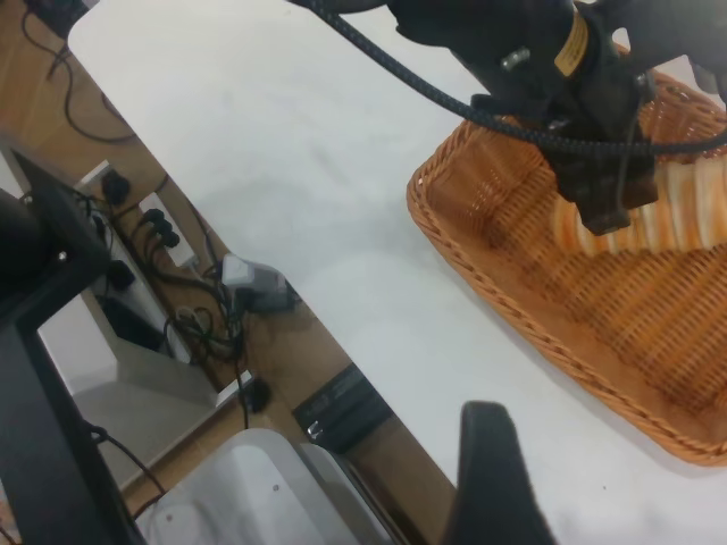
1. What's the camera's distance to the spot at pixel 161,39 in cm? No need to be exact. Number only.
79
2. Along the viewing direction, how far away is the spot at pixel 155,377 in cm? No need to be exact. Number only.
127
3. What depth would a depth sensor at the camera report for the spot at pixel 51,522 in cm? No need to be exact. Number only.
51
4. does the spot at pixel 570,241 sit further than 100 centimeters away from the lens
Nope
